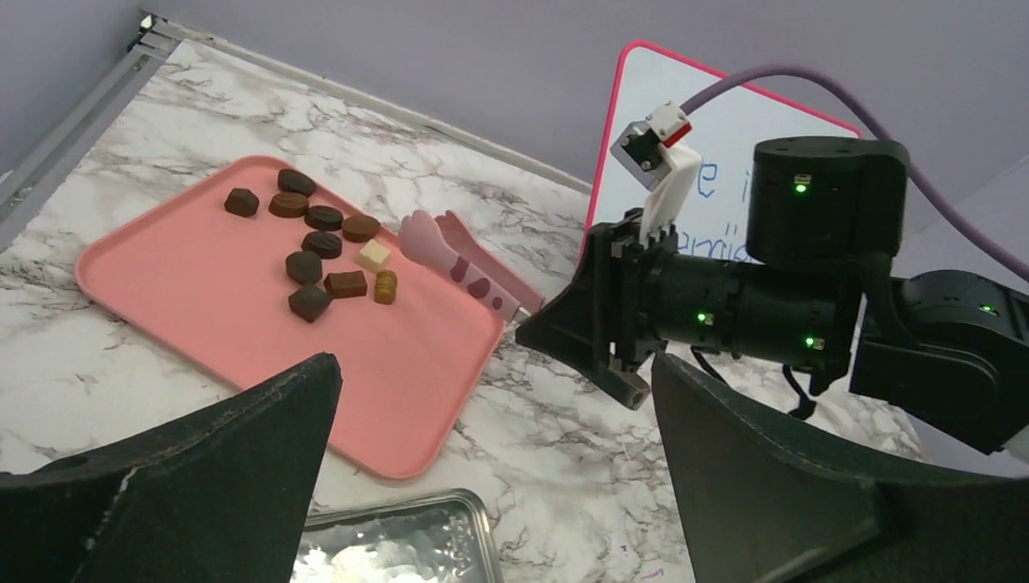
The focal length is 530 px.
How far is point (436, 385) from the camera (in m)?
0.467
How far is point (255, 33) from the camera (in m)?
0.631
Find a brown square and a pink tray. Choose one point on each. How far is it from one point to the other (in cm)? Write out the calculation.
Brown square: at (345, 284), depth ≈ 46.9 cm
Pink tray: at (183, 272), depth ≈ 42.2 cm
Gap in the image plane ≈ 11.6 cm
Depth gap = 46.9 - 42.2 = 4.7 cm
Distance = sqrt(gap in the image plane^2 + depth gap^2) = sqrt(11.6^2 + 4.7^2) = 12.5 cm
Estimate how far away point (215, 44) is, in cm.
61.6
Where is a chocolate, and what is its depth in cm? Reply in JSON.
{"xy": [323, 242], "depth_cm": 48.5}
